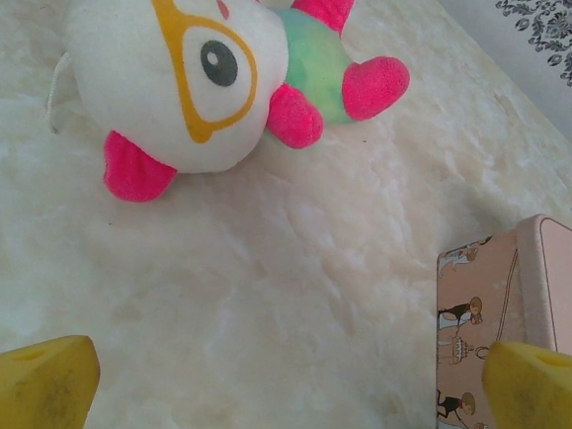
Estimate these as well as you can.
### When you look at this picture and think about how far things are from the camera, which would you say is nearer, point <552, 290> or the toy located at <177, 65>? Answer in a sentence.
Of point <552, 290> and the toy located at <177, 65>, the shallower in depth is the toy located at <177, 65>.

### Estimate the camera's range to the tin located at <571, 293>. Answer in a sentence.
In this image, the depth of the tin located at <571, 293> is roughly 0.231 metres.

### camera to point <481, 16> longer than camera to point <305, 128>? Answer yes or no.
yes

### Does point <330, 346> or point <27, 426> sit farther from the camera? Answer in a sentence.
When point <330, 346> and point <27, 426> are compared by camera distance, the farther is point <330, 346>.

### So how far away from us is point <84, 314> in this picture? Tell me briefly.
The camera is separated from point <84, 314> by 0.188 metres.

